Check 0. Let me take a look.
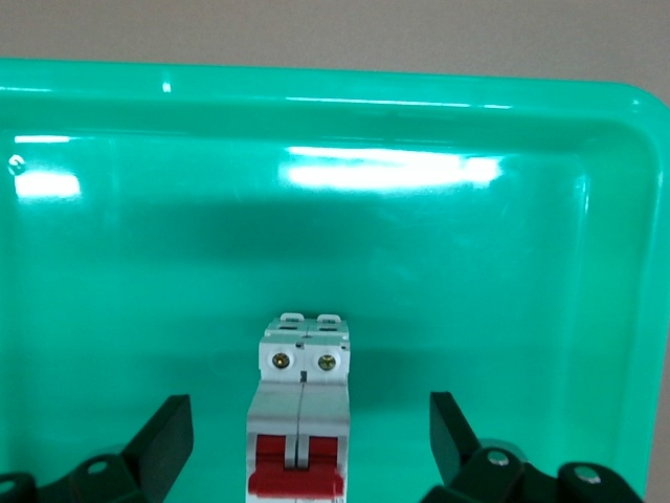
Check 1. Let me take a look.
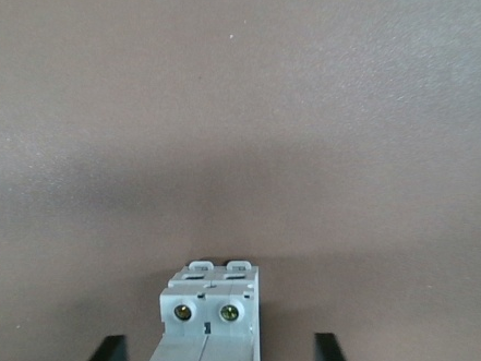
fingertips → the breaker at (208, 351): 14 mm
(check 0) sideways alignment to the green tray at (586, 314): right 130 mm
